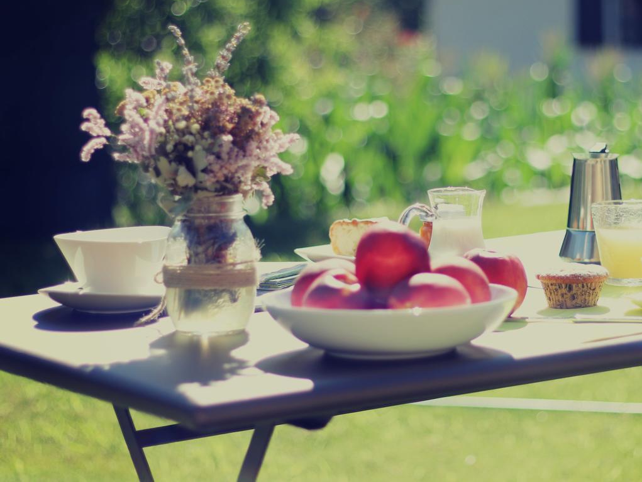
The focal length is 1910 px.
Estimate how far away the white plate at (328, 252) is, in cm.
254.0
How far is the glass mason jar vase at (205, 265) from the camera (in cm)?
211.6
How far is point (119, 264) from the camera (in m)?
2.266
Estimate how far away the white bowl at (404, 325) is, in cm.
197.4
